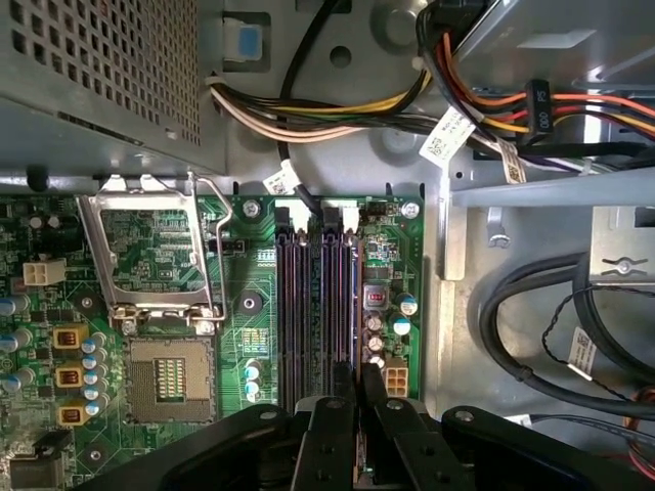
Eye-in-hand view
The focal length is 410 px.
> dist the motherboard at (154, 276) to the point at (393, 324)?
~11.1 cm
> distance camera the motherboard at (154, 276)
~18.4 cm
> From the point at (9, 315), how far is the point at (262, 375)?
~11.4 cm
